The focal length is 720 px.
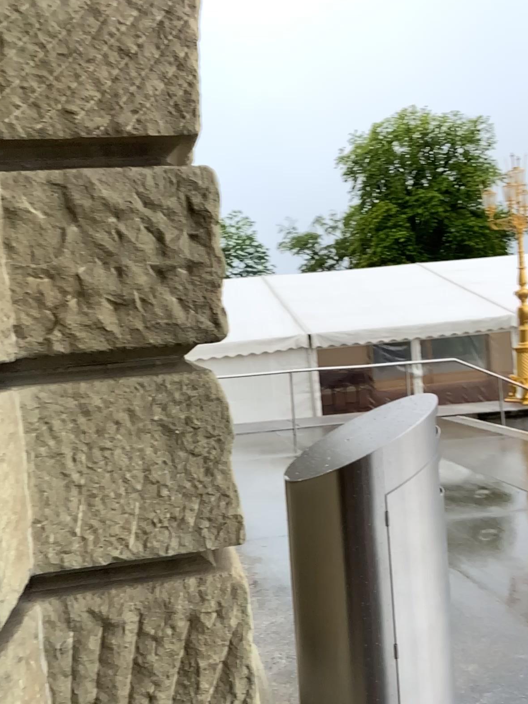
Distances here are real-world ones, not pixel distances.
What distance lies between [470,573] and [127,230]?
3.25 m

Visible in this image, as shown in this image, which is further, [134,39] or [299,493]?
[299,493]

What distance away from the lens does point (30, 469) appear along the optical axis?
1691 mm

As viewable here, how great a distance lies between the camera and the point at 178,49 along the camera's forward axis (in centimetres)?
175

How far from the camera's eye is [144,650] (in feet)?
5.73

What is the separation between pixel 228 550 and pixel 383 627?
586 mm

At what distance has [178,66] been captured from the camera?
1.75 metres

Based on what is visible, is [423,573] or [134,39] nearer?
[134,39]

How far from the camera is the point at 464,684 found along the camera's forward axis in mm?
2938

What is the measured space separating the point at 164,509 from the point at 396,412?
83 cm

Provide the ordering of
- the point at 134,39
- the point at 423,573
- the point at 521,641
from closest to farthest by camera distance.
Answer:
the point at 134,39, the point at 423,573, the point at 521,641

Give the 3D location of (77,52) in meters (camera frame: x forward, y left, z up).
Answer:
(1.71, 0.44, 0.70)

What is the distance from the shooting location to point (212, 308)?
5.83 ft

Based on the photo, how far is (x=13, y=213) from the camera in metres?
1.71

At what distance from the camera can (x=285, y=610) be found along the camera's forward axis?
4.08m

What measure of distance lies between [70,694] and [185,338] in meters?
0.90

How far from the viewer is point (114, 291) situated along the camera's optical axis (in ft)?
5.69

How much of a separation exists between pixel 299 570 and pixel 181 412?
0.74 metres

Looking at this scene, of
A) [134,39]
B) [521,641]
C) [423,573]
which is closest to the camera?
[134,39]

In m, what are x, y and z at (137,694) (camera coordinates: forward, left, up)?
(1.74, 0.31, -0.84)

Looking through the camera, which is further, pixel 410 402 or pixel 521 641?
pixel 521 641

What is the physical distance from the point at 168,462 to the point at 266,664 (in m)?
1.98

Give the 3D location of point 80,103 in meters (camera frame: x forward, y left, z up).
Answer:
(1.71, 0.43, 0.59)
